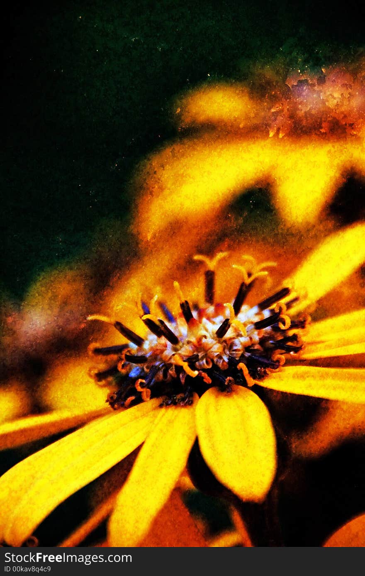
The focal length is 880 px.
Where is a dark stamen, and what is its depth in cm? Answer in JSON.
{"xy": [110, 349], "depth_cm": 8.8}
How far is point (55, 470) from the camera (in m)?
0.081
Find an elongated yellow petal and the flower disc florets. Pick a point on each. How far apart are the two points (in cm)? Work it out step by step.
Elongated yellow petal: at (153, 475), depth ≈ 8.1 cm
Flower disc florets: at (203, 344), depth ≈ 8.5 cm
Difference in the image plane ≈ 1.3 cm
Depth difference = 8.5 - 8.1 = 0.4 cm
Total distance = √(difference in the image plane² + depth difference²) = √(1.3² + 0.4²) = 1.4 cm
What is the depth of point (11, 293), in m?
0.087
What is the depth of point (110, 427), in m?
0.083
